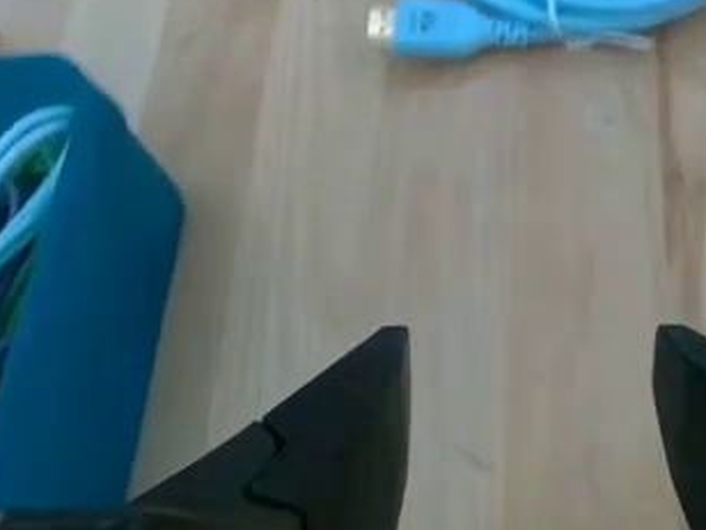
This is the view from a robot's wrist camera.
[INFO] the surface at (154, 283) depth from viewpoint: 249 mm
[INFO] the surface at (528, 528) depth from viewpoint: 200 mm
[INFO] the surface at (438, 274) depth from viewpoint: 231 mm
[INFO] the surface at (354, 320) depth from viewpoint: 235 mm
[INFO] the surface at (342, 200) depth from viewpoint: 250 mm
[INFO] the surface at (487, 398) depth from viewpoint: 214 mm
